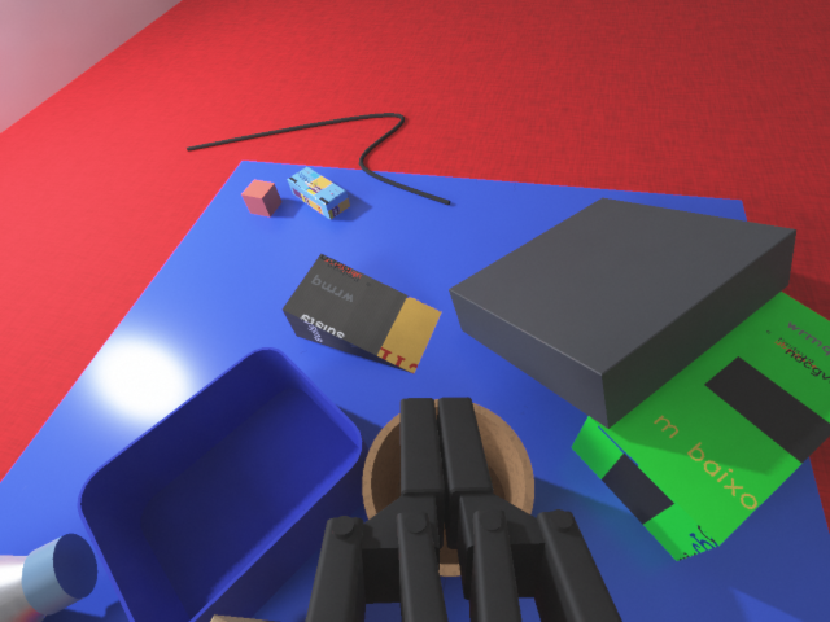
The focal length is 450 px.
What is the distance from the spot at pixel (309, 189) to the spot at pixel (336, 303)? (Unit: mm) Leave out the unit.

134

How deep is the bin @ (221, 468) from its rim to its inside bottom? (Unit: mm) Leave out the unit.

48

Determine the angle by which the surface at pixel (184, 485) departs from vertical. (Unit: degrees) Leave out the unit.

90

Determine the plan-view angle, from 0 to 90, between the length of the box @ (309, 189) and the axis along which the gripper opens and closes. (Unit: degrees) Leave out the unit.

46

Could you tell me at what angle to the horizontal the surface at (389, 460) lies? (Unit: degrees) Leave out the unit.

85

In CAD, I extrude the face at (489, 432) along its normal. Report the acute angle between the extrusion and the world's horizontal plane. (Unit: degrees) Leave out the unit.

5

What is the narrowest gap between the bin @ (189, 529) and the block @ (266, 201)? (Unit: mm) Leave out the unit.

173

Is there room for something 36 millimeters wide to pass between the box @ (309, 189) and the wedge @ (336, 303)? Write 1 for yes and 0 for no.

1

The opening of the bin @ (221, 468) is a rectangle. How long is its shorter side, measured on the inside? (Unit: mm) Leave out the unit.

88

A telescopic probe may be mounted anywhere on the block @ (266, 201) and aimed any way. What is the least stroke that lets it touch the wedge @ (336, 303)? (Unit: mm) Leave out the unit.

101

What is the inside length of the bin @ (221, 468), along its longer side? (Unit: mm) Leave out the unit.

112

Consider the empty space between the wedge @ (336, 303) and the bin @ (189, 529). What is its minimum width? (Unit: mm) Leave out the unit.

34

